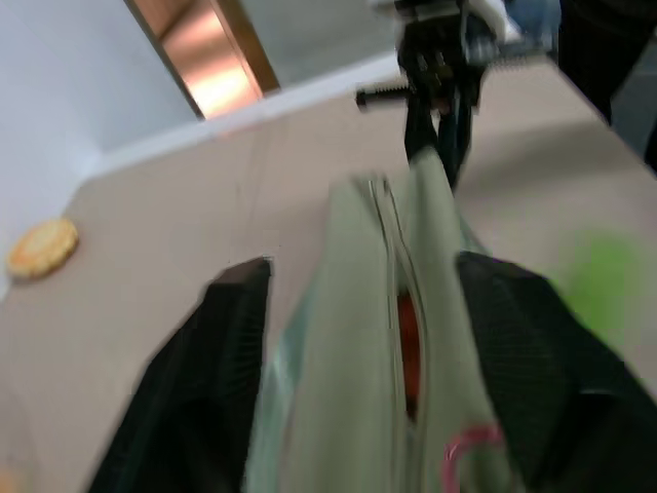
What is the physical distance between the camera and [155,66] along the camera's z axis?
97.1 centimetres

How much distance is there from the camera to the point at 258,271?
8.6cm

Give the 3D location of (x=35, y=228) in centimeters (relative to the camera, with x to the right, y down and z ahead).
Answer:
(-39.1, -2.6, 53.2)

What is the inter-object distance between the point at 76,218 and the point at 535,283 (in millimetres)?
683

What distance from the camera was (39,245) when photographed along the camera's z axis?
508 mm

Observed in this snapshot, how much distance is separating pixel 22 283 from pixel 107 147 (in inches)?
13.49

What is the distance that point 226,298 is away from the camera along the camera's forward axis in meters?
0.076

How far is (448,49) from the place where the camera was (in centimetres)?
21.4

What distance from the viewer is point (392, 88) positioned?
0.893 feet

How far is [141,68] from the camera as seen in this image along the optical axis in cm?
91.6

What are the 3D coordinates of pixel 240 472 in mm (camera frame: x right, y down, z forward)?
(-16, 40, 71)

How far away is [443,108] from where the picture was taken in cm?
24.3

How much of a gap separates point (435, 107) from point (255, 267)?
7.82 inches

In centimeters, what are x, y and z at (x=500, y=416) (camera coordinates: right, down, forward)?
(3.3, 3.3, 7.7)

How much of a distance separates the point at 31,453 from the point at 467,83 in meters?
0.434

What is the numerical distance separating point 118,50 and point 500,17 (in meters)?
0.877

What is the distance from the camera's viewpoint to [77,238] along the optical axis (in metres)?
0.563

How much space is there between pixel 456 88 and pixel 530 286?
181mm
